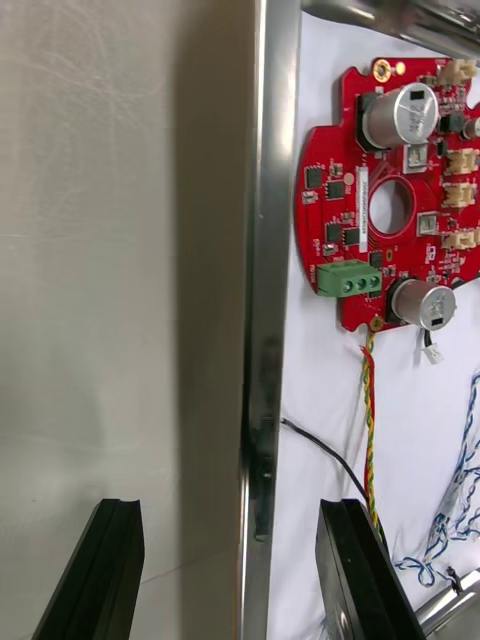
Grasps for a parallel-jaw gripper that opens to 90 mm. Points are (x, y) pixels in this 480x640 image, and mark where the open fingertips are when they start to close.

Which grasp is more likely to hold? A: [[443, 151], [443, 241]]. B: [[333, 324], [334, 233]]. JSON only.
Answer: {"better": "B", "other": "misses"}

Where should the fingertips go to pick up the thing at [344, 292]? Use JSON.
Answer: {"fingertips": [[343, 231], [348, 320]]}

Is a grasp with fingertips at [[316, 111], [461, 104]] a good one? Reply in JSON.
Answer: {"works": true}

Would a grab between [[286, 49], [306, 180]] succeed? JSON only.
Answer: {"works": false, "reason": "misses"}

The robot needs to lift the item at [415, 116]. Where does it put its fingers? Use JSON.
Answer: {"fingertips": [[385, 52], [401, 183]]}

